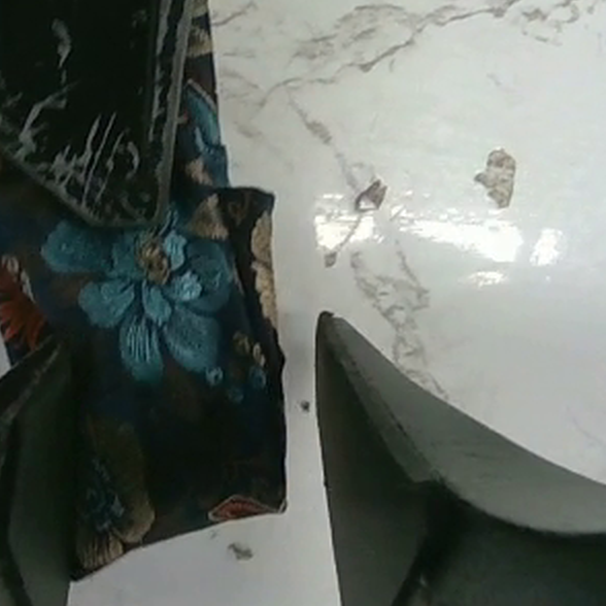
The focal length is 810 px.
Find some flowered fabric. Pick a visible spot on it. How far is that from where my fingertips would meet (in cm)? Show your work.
Where the fingertips would meet: at (202, 339), depth ≈ 14.9 cm
Flowered fabric: at (165, 308), depth ≈ 12.6 cm
Forward = object depth - fingertip depth = 12.6 - 14.9 = -2.3 cm
Right of the fingertips ≈ -0.5 cm
Down from the fingertips ≈ -0.8 cm
Total distance = √(forward² + right² + down²) = √((-2.3)² + (-0.5)² + (-0.8)²) = 2.5 cm
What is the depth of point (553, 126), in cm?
15.3
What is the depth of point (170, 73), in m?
0.104
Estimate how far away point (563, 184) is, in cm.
15.6
